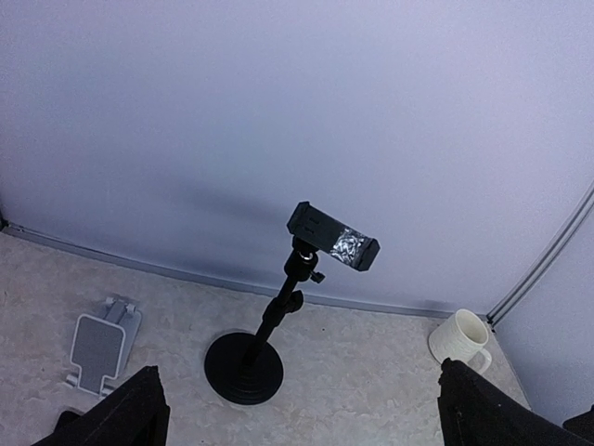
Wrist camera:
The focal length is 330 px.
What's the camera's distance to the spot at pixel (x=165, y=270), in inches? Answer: Approximately 20.7 in.
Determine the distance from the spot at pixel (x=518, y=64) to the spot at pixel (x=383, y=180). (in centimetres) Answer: I'd say 29.6 cm.
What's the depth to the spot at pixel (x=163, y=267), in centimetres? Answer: Roughly 53.1 cm from the viewpoint.
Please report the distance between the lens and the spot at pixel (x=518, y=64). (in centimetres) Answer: It's 38.7 cm away.
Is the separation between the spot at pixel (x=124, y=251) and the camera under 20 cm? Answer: No
